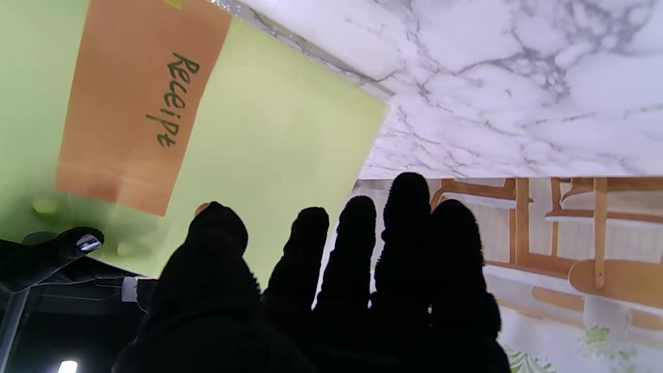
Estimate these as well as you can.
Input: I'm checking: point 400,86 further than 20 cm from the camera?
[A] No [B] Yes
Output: B
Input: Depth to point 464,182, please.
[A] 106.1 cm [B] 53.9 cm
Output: B
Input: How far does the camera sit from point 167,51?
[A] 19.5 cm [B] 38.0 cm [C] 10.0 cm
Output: A
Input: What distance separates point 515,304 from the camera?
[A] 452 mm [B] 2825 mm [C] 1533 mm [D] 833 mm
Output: A
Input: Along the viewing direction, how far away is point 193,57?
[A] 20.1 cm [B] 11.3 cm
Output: A
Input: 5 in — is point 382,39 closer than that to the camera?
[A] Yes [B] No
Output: B
